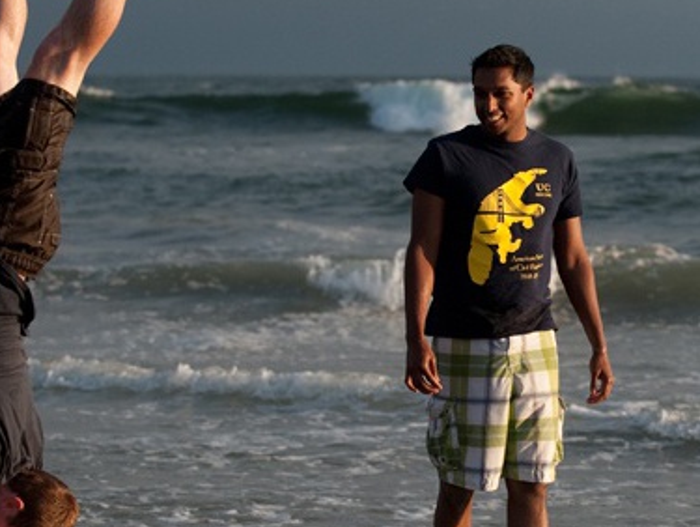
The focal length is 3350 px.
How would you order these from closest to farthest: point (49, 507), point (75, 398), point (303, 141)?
1. point (49, 507)
2. point (75, 398)
3. point (303, 141)

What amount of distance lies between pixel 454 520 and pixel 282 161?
40.1m

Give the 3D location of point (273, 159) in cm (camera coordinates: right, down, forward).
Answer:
(-117, -158, 5114)

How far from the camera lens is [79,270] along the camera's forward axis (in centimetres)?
2849

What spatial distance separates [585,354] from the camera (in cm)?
2106

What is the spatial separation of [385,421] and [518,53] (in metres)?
7.43

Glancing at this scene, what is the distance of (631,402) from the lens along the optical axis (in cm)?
1785

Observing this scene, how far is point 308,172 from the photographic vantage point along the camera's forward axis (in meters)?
46.3

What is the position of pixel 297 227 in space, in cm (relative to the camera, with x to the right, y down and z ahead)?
(-56, -39, 3592)

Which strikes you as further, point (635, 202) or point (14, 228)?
point (635, 202)

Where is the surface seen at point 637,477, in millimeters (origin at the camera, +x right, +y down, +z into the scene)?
(1294, 962, 15067)

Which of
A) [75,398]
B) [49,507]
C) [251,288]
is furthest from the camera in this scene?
[251,288]

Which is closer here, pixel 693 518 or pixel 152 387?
pixel 693 518

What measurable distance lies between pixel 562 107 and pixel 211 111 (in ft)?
25.4

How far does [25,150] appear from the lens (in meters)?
7.84

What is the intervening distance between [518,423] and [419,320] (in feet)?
1.63

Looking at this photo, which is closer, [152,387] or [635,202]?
[152,387]

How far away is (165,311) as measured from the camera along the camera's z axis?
2553 centimetres

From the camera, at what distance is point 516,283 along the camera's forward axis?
1001 cm

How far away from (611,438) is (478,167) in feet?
22.1

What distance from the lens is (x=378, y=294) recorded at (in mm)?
26338

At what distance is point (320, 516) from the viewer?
13.8 meters

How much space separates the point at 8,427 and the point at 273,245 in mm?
24545
